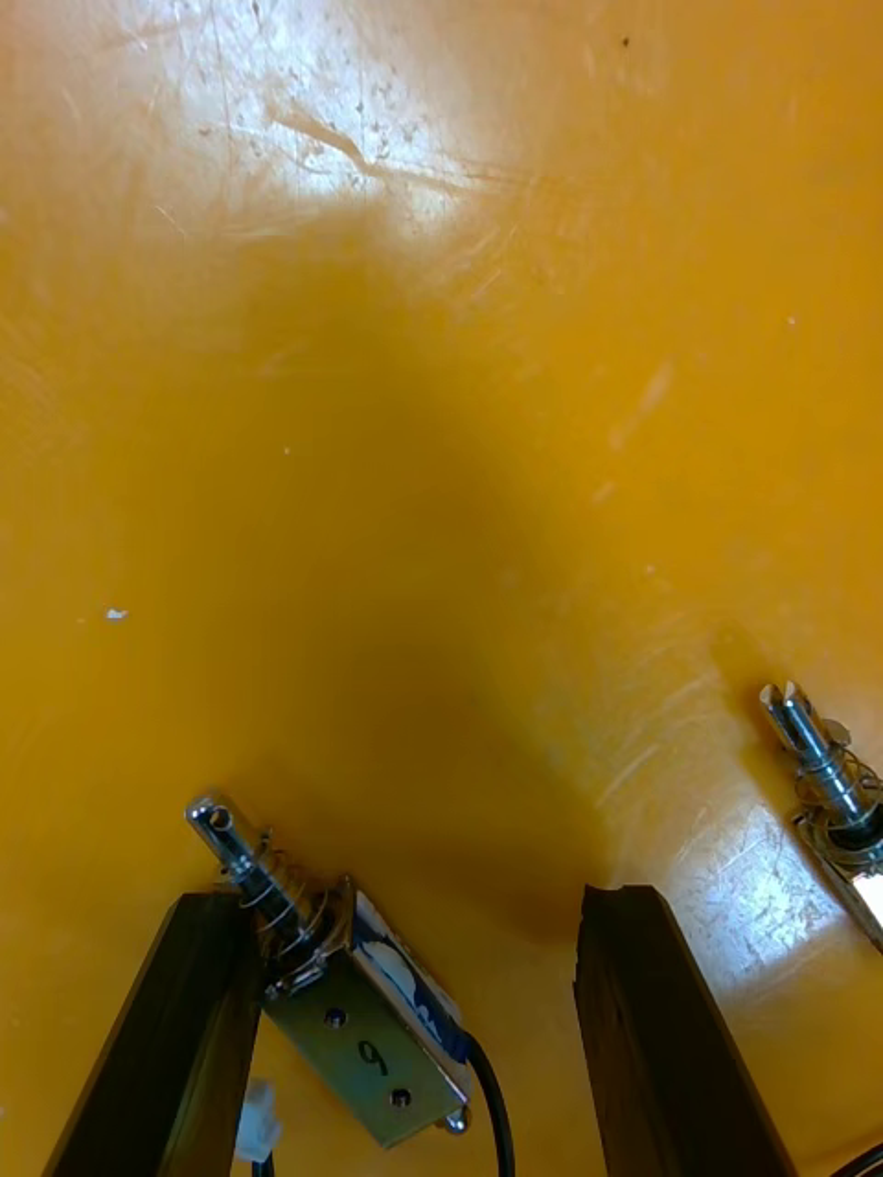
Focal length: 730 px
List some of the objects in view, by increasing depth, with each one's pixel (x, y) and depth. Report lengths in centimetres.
metal solenoid: [343, 986], 8.7 cm
metal solenoid: [839, 819], 9.7 cm

